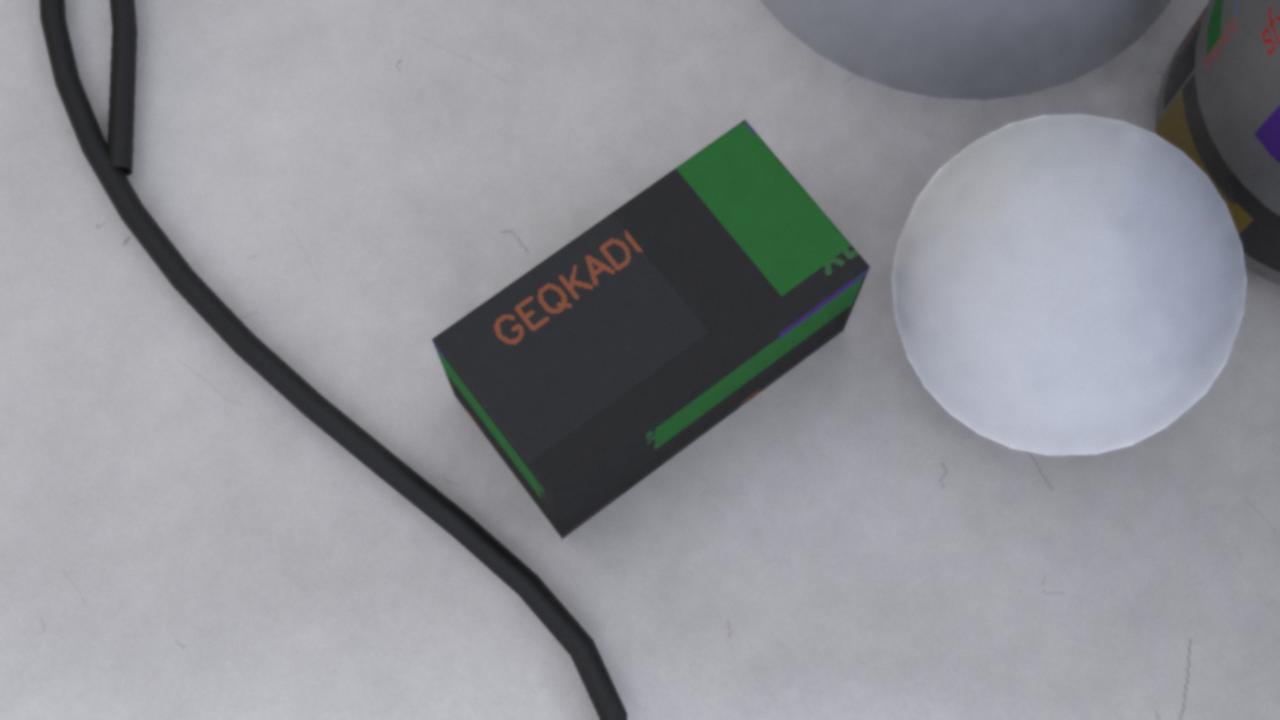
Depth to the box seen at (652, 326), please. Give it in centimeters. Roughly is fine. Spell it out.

thirty centimetres

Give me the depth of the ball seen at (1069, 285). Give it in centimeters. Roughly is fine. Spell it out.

twenty-eight centimetres

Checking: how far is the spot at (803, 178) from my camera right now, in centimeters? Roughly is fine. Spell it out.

thirty-five centimetres

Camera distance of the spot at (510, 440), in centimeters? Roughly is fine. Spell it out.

twenty-nine centimetres

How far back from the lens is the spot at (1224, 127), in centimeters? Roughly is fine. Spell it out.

thirty-two centimetres

